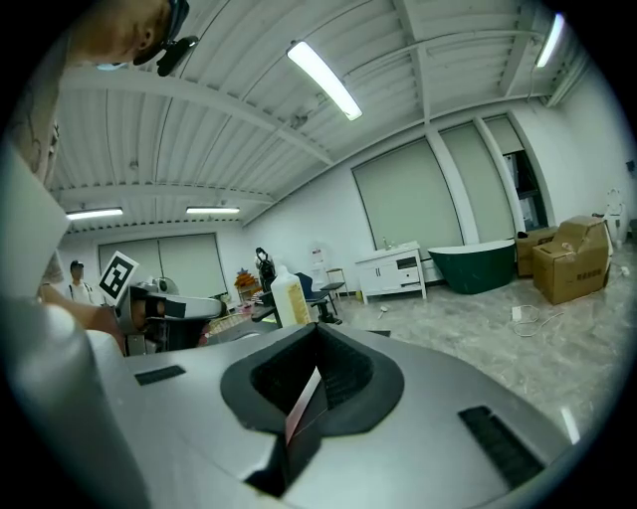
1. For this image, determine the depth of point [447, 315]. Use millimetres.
Close to 1307 mm.
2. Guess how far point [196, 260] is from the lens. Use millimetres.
Roughly 3743 mm from the viewpoint.
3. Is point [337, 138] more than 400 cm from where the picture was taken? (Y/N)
N.
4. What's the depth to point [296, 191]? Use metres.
Somewhere near 3.706 m.
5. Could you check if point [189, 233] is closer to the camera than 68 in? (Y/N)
N.
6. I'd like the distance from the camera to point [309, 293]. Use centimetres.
Looks like 252.1 cm.
